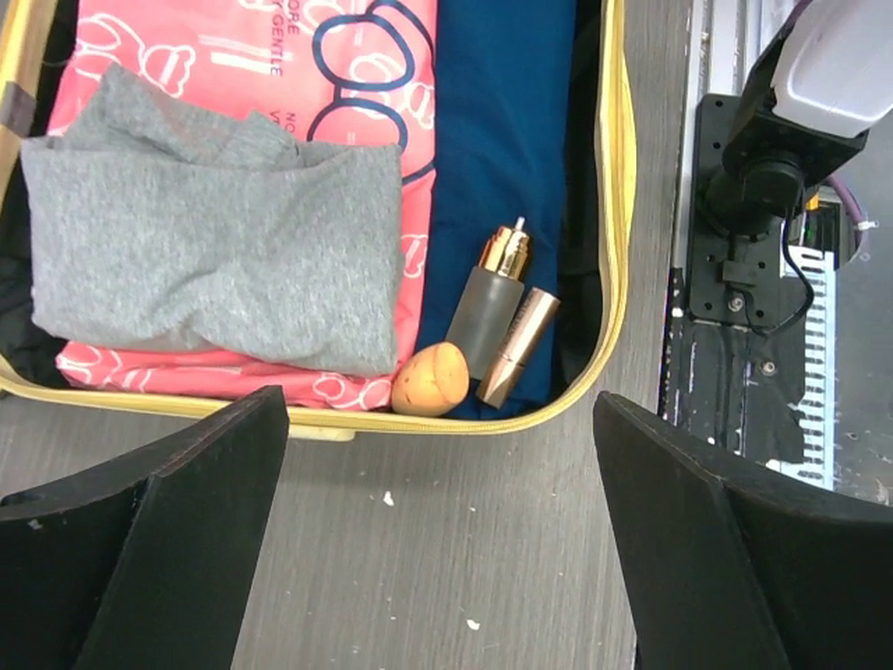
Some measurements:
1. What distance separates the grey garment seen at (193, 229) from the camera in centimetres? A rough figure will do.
32 centimeters.
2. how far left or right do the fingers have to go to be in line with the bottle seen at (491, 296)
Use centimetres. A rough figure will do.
3 centimeters right.
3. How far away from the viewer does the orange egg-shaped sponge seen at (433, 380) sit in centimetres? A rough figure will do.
31 centimeters.
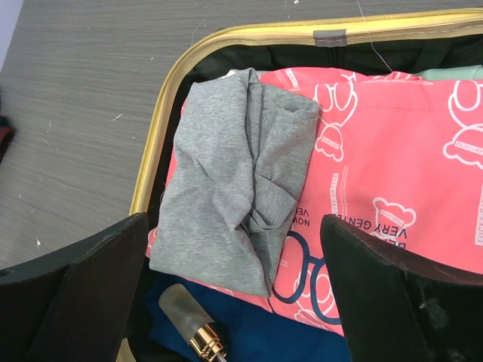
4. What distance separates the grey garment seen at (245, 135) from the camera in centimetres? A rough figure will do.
27 centimeters.
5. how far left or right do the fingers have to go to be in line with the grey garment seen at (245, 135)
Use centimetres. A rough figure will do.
1 centimeter right.
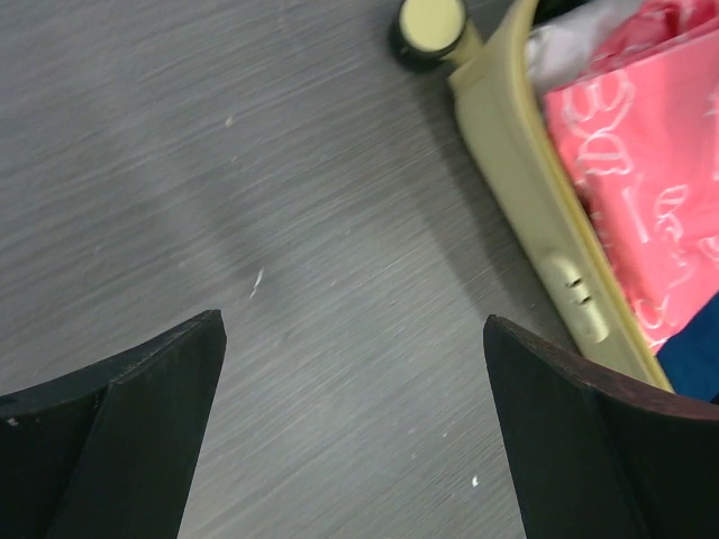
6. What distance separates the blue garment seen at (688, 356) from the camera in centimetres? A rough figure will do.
37 centimeters.
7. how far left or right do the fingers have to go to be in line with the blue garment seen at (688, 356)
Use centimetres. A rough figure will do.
28 centimeters right.
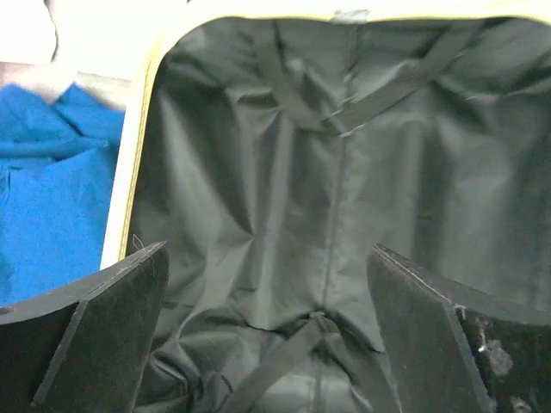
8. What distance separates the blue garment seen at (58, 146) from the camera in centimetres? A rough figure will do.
38 centimeters.
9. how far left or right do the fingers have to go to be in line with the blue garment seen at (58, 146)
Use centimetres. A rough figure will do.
24 centimeters left.
